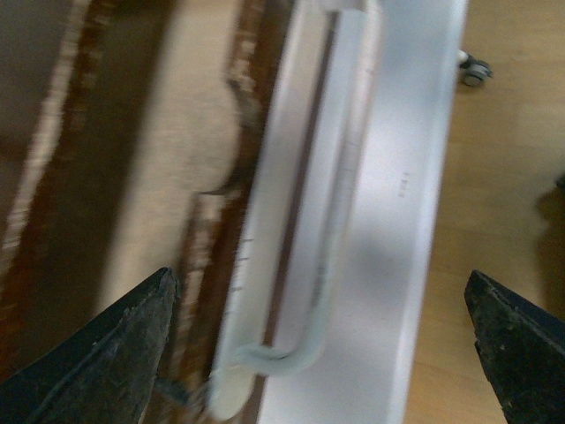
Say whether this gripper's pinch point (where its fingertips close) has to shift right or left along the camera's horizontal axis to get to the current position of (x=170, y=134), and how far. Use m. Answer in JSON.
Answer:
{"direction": "left", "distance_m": 0.070}

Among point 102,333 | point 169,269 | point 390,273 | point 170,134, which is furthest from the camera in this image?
point 390,273

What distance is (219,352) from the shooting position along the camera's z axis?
0.13 metres

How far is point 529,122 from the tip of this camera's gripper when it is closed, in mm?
1042

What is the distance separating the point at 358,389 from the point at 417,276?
10.1 cm

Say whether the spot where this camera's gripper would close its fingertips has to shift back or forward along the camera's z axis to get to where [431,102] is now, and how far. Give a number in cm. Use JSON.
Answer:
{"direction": "forward", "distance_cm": 18.0}

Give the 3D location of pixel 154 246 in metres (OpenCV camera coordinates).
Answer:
(-0.066, 0.015, 0.180)

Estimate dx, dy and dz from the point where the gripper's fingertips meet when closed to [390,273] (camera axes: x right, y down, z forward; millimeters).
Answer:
(75, 26, 174)

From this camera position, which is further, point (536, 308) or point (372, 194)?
point (372, 194)

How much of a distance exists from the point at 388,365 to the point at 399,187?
0.14m

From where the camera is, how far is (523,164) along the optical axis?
0.89 metres

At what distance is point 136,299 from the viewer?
82 mm

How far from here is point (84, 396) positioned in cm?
6.3

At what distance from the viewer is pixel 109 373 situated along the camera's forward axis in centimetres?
7.0

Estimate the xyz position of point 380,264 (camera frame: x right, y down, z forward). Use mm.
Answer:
(79, 38, 281)

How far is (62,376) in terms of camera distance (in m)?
0.06

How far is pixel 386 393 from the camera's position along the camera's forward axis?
10.53 inches

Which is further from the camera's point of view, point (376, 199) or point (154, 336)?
point (376, 199)

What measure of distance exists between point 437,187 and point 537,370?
0.21 m

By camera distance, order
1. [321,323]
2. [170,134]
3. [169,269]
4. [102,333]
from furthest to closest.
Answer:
[170,134] → [321,323] → [169,269] → [102,333]

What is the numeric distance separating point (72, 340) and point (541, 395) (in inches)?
3.81

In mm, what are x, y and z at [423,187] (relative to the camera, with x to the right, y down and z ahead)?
(109, -23, 272)

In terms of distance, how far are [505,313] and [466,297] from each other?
0.02 m

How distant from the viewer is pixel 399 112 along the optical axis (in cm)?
29.3

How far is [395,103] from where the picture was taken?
29.5cm

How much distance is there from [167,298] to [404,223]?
0.22m

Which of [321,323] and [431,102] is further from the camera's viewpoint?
[431,102]
